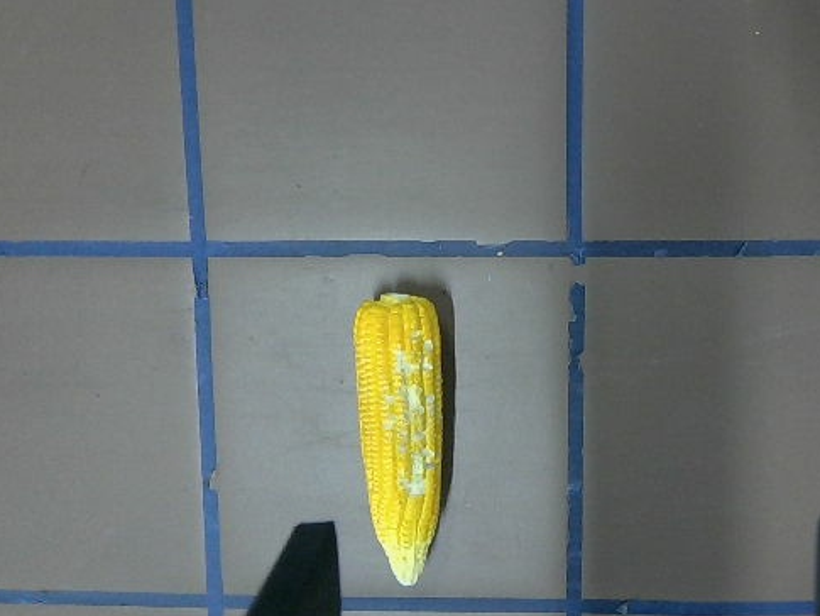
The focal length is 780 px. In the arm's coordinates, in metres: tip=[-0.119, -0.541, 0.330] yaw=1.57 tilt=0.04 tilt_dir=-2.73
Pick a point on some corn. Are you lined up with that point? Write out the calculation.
Corn: pixel (398, 339)
Spot straight below the gripper: (543, 308)
Error right in the picture ≈ -0.085 m
Error up in the picture ≈ -0.010 m
Picture right, in the arm's axes = (cos(yaw), sin(yaw)) = (cos(1.57), sin(1.57)) = (0.001, 1.000)
Picture up, in the arm's axes = (-sin(yaw), cos(yaw)) = (-1.000, 0.001)
Move = error right × picture right + error up × picture up = -0.085 × (0.001, 1.000) + (-0.010) × (-1.000, 0.001) = (0.010, -0.085) m
Goal = tip + move = (-0.119, -0.541) + (0.010, -0.085) = (-0.109, -0.626) m
Distance to move = √(0.010² + (-0.085)²) = 0.086 m
Lined up (within 0.02 m)? 0.086 ≥ 0.02, so no
